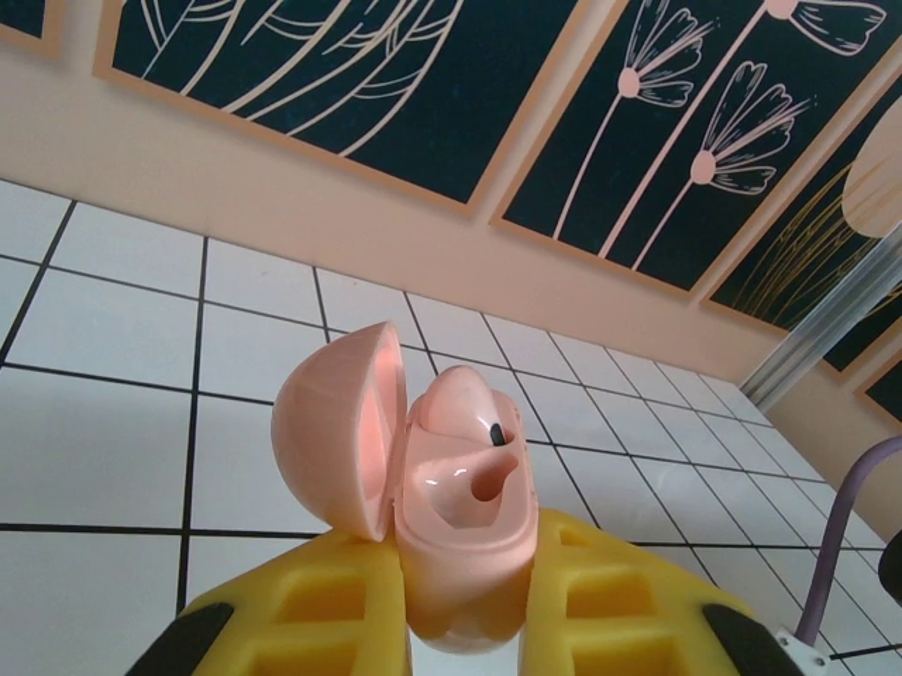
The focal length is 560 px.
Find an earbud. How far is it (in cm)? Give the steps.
Position in the image: (458, 409)
Edge pixels: (425, 394), (495, 408)
Size in pixels = sqrt((495 - 425)^2 + (408 - 394)^2) = 71 px
True size ≈ 1.2 cm
Depth = focal length * true size / size in pixels = 560 * 1.2 / 71 = 9.5 cm
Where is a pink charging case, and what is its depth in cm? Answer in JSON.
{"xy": [368, 465], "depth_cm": 7.3}
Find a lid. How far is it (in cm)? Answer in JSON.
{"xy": [340, 411], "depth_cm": 7.1}
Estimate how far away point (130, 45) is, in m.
0.393
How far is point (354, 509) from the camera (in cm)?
7.0
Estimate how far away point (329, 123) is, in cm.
46.5
